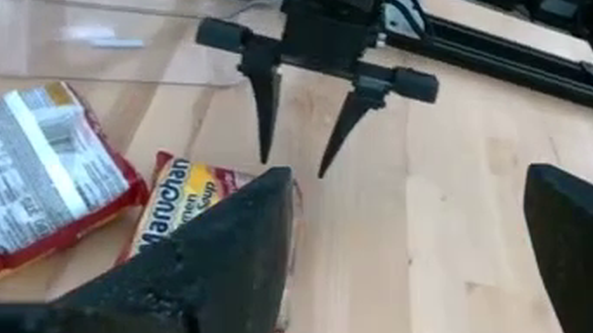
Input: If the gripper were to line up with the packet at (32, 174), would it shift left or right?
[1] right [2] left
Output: 2
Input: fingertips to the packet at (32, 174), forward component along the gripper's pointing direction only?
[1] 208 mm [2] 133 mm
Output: 1
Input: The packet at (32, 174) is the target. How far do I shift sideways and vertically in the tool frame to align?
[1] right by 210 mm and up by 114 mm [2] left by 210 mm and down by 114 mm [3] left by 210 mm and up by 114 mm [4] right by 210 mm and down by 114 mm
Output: 2
